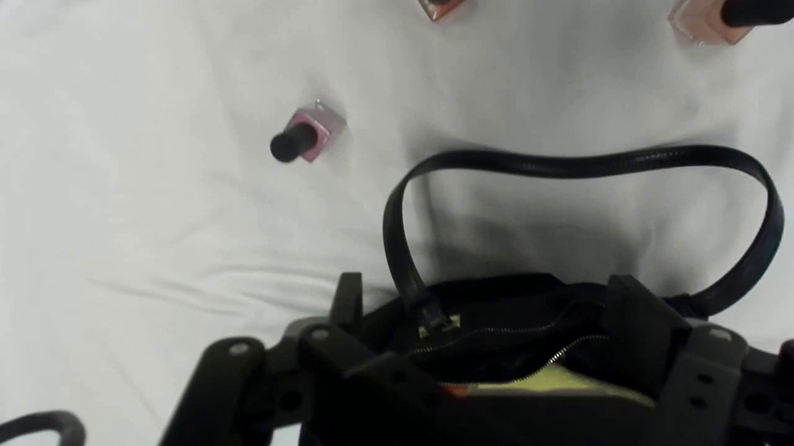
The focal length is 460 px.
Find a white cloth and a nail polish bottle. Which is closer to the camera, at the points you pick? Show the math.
White cloth: pixel (180, 242), depth ≈ 38.7 cm
Nail polish bottle: pixel (315, 126), depth ≈ 30.1 cm
Compare the depths: 30.1 < 38.7
Closer to the camera: nail polish bottle
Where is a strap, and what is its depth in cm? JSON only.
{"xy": [707, 302], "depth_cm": 23.9}
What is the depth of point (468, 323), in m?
0.282
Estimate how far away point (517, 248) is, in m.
0.350
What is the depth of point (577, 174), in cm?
32.1
